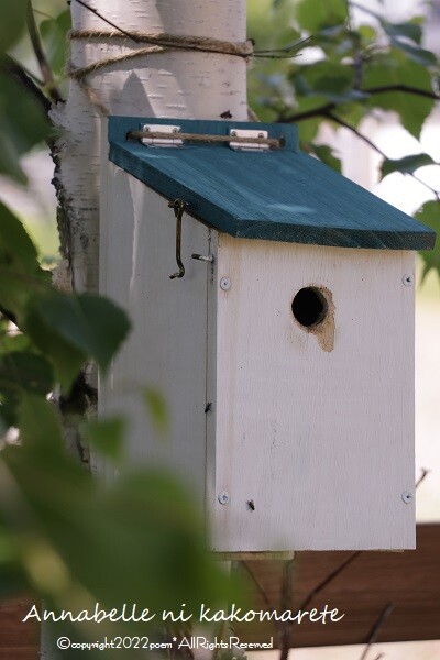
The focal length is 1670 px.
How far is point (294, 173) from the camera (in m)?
1.036
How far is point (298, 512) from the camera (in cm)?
94.9
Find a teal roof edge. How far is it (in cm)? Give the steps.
Location: (265, 189)
Endpoints: (109, 141), (435, 240)
Span in pixels = √((435 - 109)² + (240 - 141)²) = 341 px
True span ≈ 20.0 cm
Depth = focal length × true span / span in pixels = 1670 × 20.0 / 341 = 97.9 cm
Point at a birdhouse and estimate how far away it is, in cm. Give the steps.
Location: (265, 331)
Endpoints: (183, 120), (344, 549)
Span in pixels = √((344 - 183)² + (549 - 120)²) = 458 px
True span ≈ 26.5 cm
Depth = focal length × true span / span in pixels = 1670 × 26.5 / 458 = 96.6 cm
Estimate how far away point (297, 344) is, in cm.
95.1
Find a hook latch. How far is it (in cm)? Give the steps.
Location: (178, 215)
Endpoints: (178, 199), (178, 276)
Span in pixels = 276 - 199 = 77 px
True span ≈ 4.4 cm
Depth = focal length × true span / span in pixels = 1670 × 4.4 / 77 = 95.4 cm
